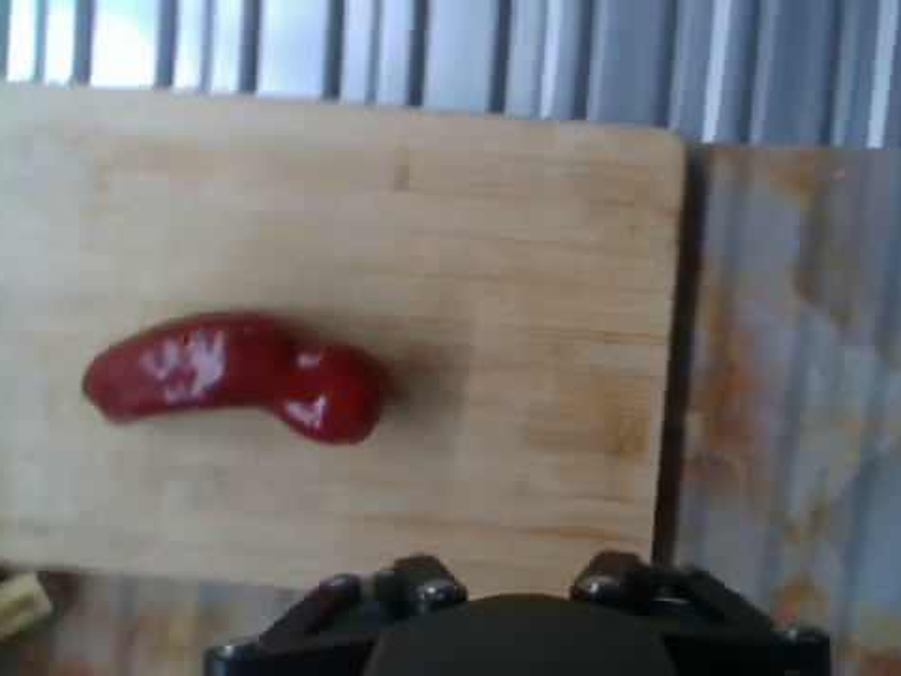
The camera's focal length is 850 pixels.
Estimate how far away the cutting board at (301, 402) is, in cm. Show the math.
True size ~ 23.0 cm
Edges: (287, 584), (325, 103)
Apparent size = sqrt((325 - 287)**2 + (584 - 103)**2) = 482 px
Distance from the camera = focal length * true size / apparent size = 850 * 23.0 / 482 = 40.6 cm
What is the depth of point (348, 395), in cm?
35.3
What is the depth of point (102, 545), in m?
0.410
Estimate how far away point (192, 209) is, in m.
0.396
